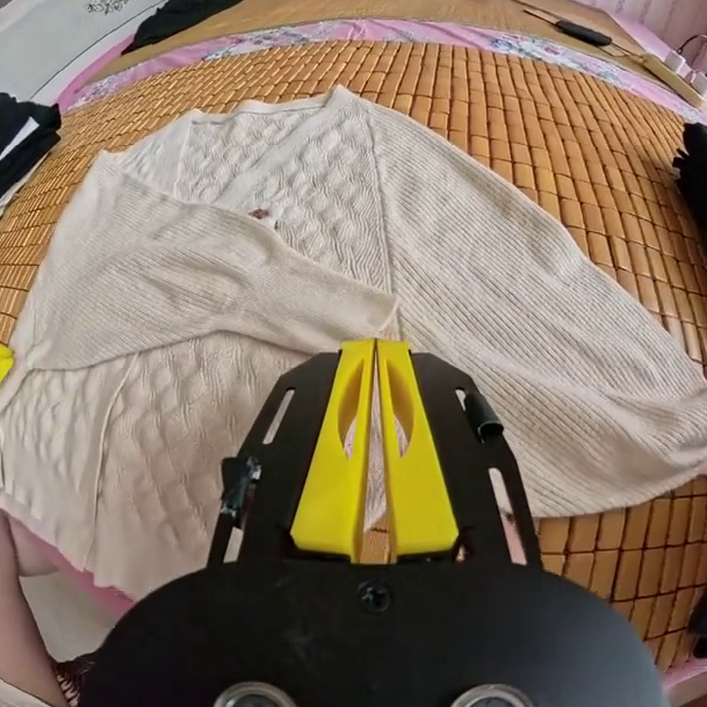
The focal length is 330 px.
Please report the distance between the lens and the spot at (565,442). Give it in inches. Around 6.8 in.
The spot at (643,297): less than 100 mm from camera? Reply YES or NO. NO.
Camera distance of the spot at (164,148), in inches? Around 13.7 in.
